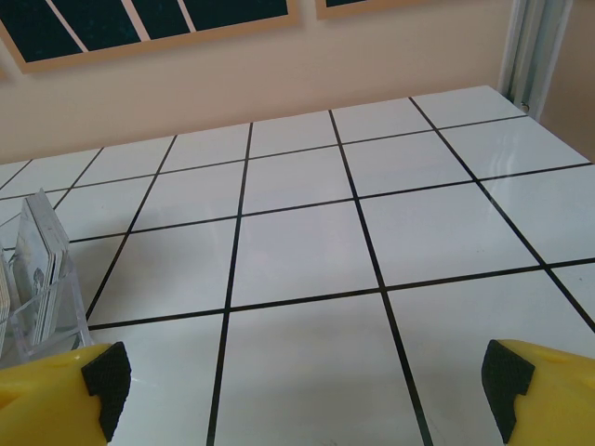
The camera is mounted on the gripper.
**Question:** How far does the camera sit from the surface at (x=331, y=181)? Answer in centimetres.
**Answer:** Roughly 33.7 cm

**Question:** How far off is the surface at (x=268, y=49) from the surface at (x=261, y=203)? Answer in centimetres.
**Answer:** Roughly 21.2 cm

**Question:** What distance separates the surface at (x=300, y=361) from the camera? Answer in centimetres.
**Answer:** Roughly 20.1 cm

